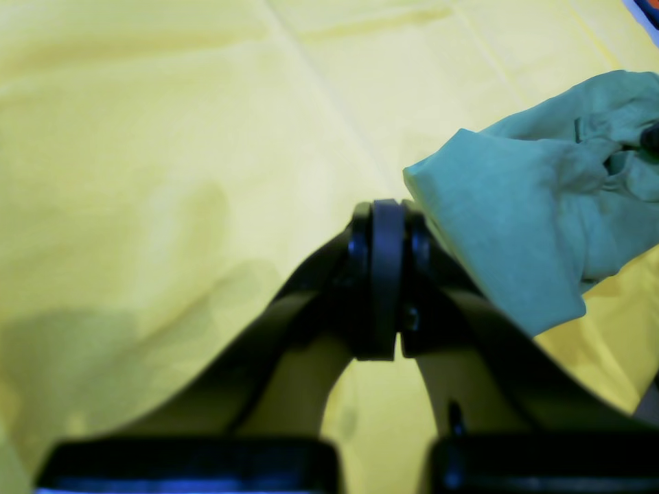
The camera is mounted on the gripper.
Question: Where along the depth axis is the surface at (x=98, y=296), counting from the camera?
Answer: around 20 centimetres

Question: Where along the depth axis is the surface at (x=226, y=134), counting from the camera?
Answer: around 25 centimetres

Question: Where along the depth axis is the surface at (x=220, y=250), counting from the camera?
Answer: around 22 centimetres

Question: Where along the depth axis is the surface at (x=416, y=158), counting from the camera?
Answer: around 28 centimetres

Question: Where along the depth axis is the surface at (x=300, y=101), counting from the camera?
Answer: around 27 centimetres

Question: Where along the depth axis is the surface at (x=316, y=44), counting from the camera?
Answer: around 30 centimetres

